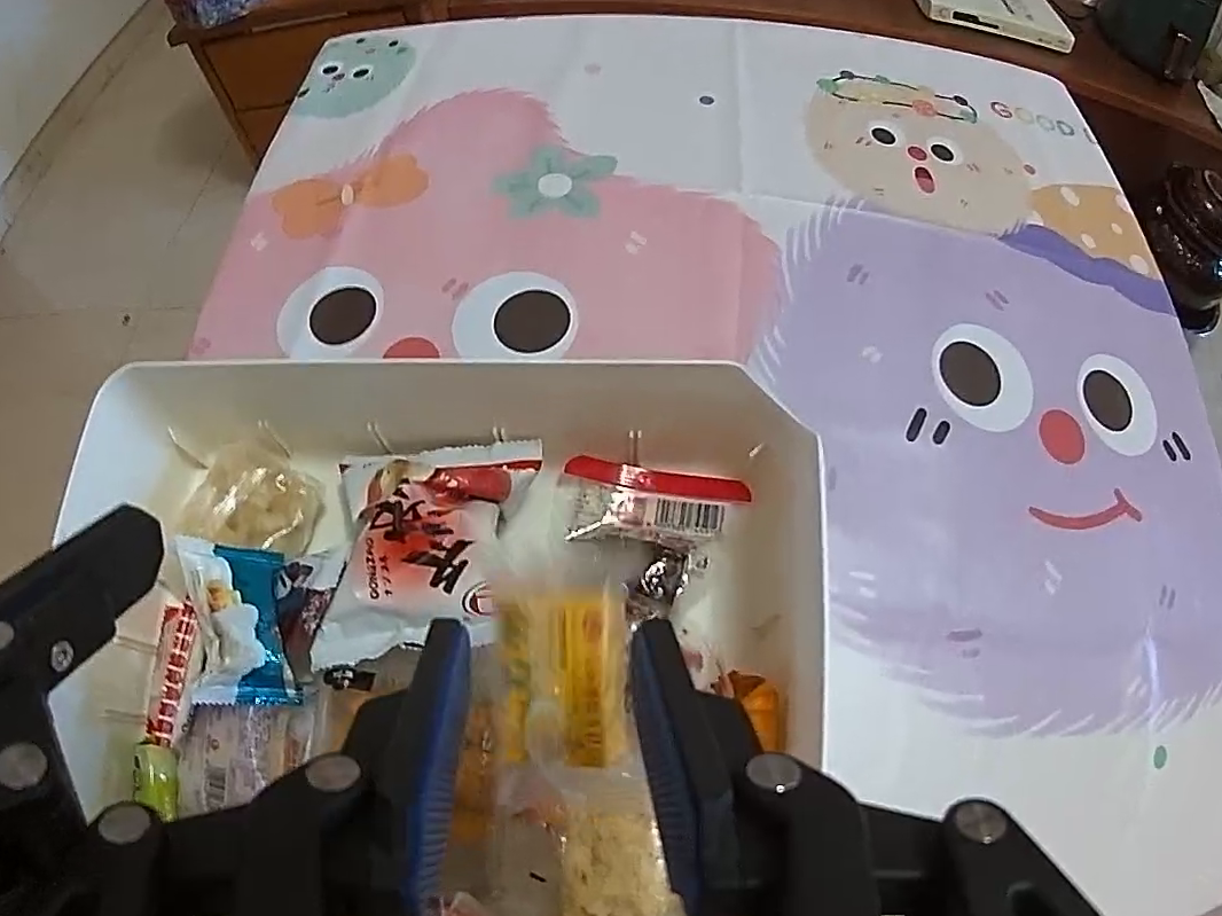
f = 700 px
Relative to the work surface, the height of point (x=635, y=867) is 0.03 m.
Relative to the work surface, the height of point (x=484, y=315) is 0.00 m.
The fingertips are 0.17 m off the work surface.
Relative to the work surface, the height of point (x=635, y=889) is 0.03 m.
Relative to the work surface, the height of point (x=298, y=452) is 0.02 m.
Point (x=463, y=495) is 0.05 m above the work surface.
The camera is 0.31 m above the work surface.
